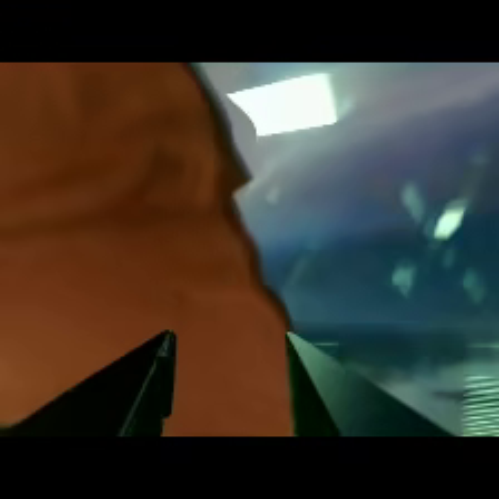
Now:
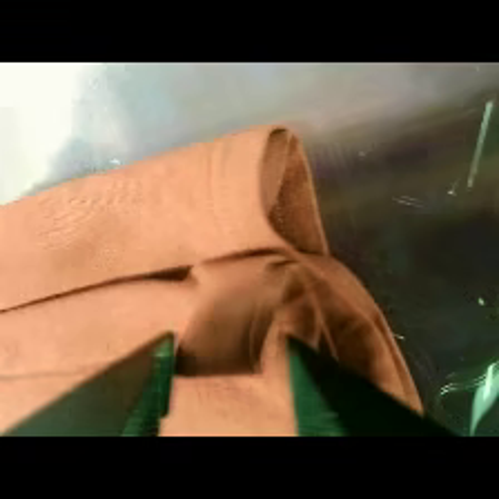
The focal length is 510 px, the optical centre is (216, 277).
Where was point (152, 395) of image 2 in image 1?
on the gripper
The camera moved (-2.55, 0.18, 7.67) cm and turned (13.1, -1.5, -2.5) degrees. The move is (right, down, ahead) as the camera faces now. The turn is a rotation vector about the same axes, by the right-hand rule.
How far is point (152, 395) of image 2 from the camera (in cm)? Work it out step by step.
In image 1: it moves with the camera, so can't triangulate
Estimated depth ≈ 16.7 cm
